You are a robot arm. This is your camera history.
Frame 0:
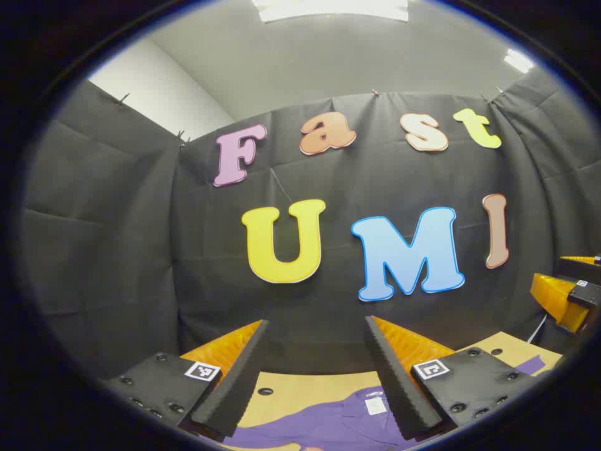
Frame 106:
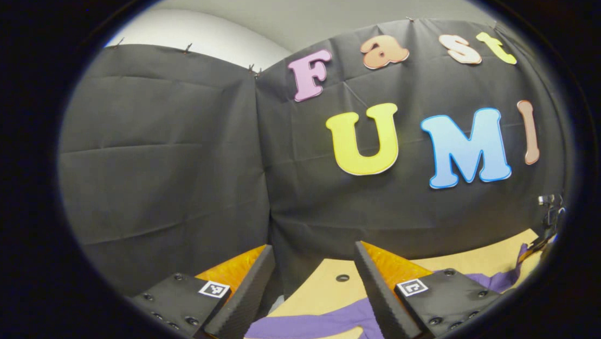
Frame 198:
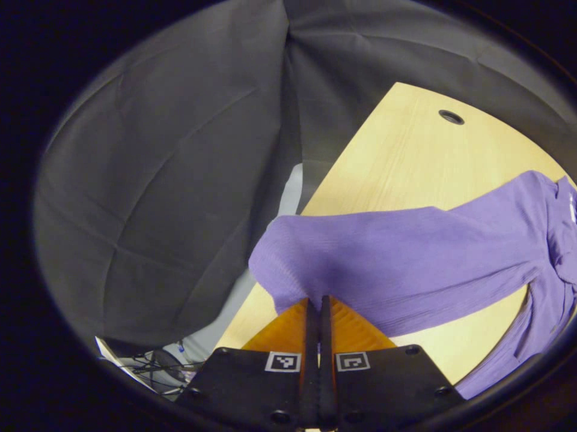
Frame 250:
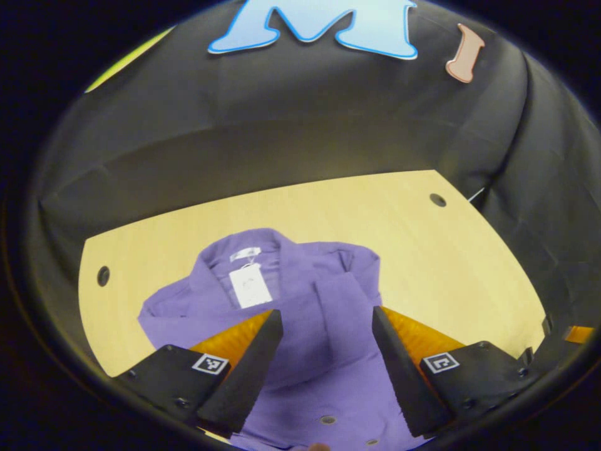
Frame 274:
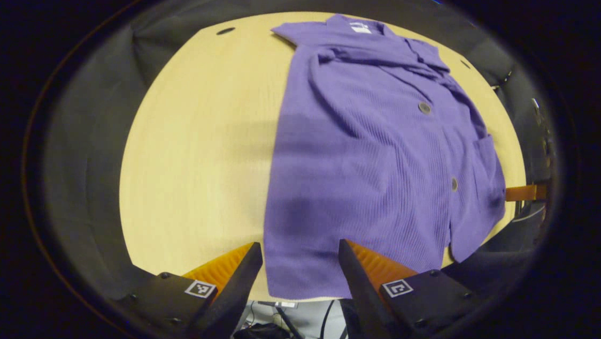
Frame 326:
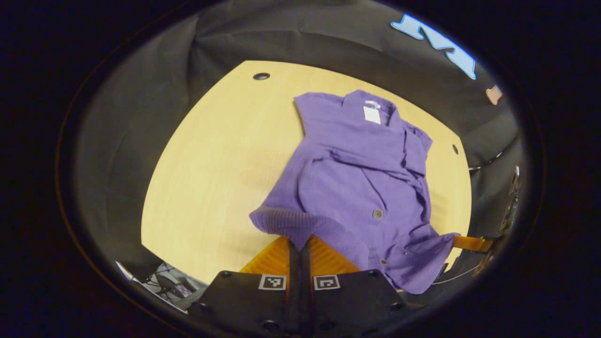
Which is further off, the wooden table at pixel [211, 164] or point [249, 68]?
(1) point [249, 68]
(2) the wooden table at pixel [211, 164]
1
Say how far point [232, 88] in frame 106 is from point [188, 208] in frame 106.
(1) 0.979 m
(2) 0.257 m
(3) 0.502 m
1
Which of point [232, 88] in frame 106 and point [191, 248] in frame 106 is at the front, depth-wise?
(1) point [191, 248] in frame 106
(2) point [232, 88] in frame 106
1
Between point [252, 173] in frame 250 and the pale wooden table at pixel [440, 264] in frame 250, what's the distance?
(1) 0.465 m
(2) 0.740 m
1
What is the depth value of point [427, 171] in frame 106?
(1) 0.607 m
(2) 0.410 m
1
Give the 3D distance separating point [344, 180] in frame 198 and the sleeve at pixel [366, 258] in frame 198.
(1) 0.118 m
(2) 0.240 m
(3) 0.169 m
1
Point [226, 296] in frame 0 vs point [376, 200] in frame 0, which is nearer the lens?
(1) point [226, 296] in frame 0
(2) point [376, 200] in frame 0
2
